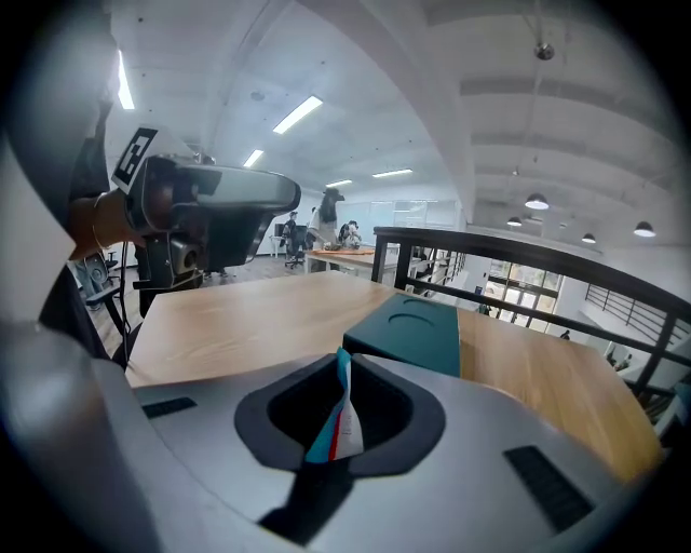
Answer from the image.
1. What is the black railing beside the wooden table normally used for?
Stopping people from falling
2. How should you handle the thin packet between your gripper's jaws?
Grip it gently, without crushing it
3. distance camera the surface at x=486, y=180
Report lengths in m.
The camera is 4.02 m from the surface at x=486, y=180.
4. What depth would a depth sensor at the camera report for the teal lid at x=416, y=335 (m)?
Looks like 0.24 m.
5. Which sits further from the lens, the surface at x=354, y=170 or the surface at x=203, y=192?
It would be the surface at x=354, y=170.
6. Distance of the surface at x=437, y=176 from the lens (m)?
It's roughly 4.65 m from the lens.
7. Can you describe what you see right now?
I see a wooden table with a dark teal box on it, a thin packet by my gripper, another device on the left, and people working in a bright room with a railing.
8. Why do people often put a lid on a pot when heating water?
It keeps the heat in, so the water boils sooner.
